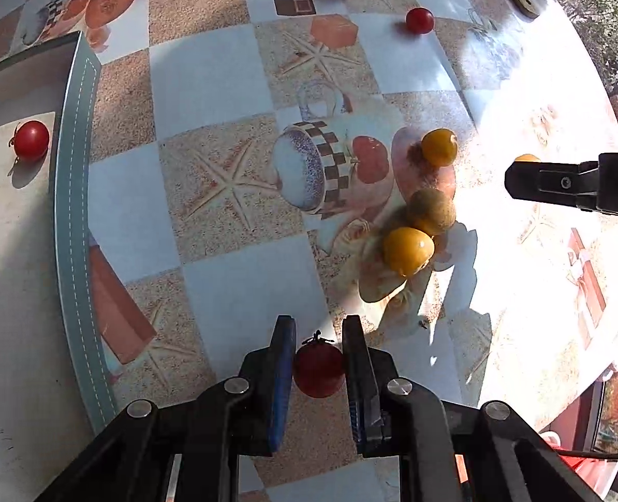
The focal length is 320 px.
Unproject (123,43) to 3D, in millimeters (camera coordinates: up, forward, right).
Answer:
(127, 142, -116)

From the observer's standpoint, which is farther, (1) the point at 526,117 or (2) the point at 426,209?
(1) the point at 526,117

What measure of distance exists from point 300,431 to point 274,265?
9.0 cm

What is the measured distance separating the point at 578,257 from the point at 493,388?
0.424 feet

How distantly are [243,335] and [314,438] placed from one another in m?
0.069

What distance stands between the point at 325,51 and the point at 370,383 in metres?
0.173

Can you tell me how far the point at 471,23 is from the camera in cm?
18.4

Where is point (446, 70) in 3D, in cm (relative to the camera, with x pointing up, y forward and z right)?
(12.1, 17.5, 9.2)

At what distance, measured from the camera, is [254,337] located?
0.491 feet

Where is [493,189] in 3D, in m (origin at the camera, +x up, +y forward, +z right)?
(0.039, 0.176, 0.116)

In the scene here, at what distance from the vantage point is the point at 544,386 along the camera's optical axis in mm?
177

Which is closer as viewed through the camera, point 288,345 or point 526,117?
point 288,345

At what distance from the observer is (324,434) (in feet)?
0.499

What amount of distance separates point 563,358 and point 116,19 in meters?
0.406

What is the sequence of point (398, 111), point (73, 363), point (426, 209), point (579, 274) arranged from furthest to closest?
point (579, 274), point (398, 111), point (426, 209), point (73, 363)

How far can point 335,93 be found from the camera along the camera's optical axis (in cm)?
16.1

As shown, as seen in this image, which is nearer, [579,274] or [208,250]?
[208,250]

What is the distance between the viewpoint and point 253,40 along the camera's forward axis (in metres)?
0.155

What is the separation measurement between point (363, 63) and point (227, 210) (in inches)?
4.63

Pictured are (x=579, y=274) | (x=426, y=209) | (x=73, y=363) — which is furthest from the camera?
(x=579, y=274)

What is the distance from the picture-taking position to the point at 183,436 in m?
0.068

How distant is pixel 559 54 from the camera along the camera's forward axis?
0.201m

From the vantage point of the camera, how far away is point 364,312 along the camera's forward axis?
6.25 inches
